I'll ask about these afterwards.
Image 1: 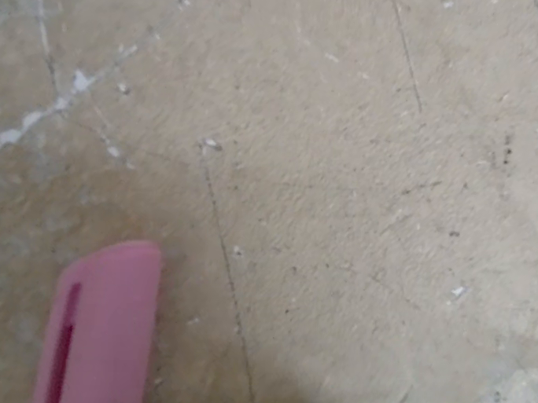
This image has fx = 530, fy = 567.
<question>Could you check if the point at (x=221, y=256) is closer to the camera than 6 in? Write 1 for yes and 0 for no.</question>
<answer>1</answer>
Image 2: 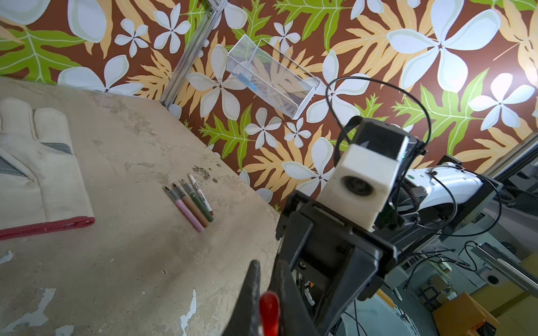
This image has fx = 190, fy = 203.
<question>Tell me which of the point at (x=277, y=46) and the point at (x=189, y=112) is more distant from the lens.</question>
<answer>The point at (x=189, y=112)</answer>
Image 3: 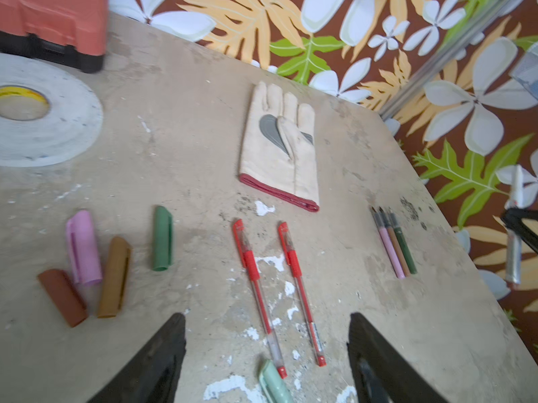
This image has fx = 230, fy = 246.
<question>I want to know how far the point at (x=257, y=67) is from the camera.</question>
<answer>18.8 in</answer>
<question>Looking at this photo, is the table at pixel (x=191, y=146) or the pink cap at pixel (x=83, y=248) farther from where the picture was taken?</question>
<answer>The table</answer>
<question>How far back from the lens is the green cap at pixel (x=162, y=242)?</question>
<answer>8.0 in</answer>
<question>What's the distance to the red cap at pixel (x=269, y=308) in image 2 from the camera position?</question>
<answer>2.9 in</answer>
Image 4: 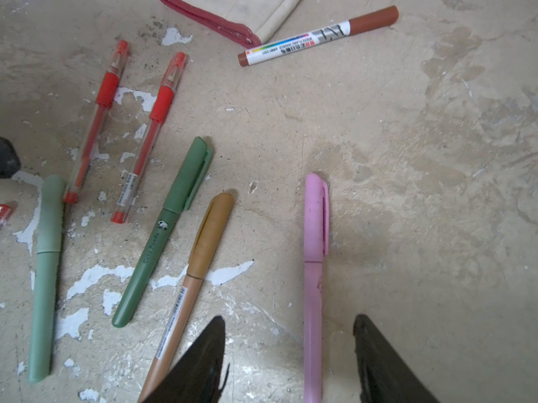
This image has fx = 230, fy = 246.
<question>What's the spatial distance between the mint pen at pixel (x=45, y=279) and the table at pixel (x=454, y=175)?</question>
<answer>11.8 in</answer>
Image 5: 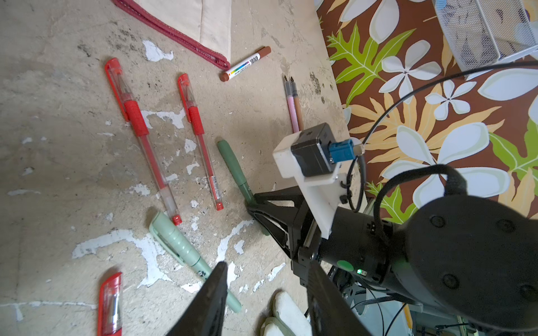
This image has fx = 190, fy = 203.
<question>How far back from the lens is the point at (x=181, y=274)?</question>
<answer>7.0 in</answer>
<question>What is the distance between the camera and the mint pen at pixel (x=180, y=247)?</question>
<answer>6.7 in</answer>
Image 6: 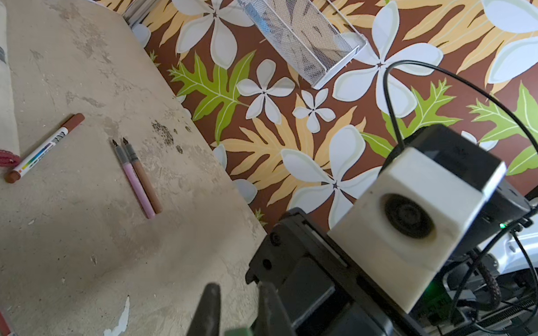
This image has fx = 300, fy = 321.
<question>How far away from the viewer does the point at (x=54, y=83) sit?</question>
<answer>14.7 in</answer>
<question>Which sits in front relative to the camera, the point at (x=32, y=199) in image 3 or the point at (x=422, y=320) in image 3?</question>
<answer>The point at (x=32, y=199) in image 3</answer>
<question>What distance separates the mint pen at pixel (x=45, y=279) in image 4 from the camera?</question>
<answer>6.9 in</answer>
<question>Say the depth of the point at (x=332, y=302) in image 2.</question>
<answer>4.9 in</answer>
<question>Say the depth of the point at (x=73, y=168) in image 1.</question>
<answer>4.1 in</answer>
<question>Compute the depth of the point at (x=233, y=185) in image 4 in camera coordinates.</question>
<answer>7.1 in</answer>
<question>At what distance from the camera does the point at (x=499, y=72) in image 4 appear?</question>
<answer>6.5 in</answer>
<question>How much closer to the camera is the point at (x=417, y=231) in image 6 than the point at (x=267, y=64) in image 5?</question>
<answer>8.7 in</answer>
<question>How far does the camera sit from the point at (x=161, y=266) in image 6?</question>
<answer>14.9 in</answer>
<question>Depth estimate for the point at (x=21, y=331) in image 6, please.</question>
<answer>8.7 in</answer>
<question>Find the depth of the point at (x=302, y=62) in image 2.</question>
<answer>25.1 in</answer>
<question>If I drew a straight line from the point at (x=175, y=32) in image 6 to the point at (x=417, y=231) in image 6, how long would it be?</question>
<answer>31.1 in</answer>
